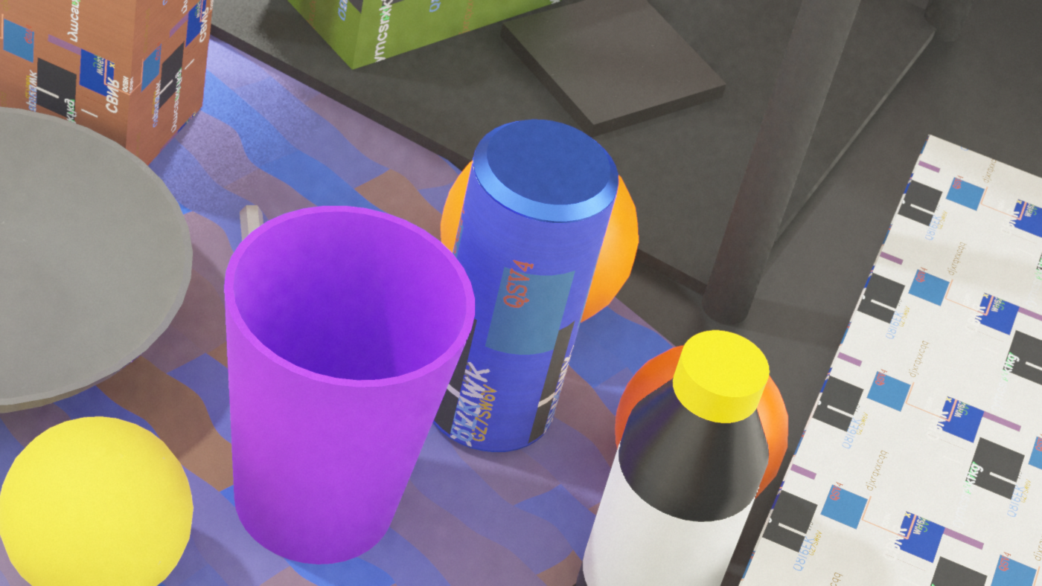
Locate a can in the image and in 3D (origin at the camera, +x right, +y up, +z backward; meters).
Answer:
(525, 277), at (0.001, 0.005, -0.801)

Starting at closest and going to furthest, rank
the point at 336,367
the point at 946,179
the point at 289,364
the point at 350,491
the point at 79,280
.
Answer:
the point at 289,364 → the point at 350,491 → the point at 336,367 → the point at 79,280 → the point at 946,179

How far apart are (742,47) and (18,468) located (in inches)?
17.91

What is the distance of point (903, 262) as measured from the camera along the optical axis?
0.92 metres

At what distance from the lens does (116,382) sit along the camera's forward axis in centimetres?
86.5

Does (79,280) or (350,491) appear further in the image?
(79,280)

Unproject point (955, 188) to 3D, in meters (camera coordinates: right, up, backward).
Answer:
(0.186, 0.045, -0.955)

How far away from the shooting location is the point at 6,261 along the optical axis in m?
0.89

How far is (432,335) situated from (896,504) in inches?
7.18

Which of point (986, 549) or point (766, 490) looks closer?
point (986, 549)

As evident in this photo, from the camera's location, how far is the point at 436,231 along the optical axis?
37.65 inches

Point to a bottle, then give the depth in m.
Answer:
(684, 472), 0.753 m

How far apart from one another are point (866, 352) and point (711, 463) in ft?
0.48

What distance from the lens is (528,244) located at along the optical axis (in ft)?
2.59

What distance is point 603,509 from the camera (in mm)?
796

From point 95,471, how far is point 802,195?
386mm

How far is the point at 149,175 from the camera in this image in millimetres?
892

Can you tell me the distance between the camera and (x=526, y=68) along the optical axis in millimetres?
1034

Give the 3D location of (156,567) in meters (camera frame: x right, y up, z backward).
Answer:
(-0.124, -0.094, -0.762)
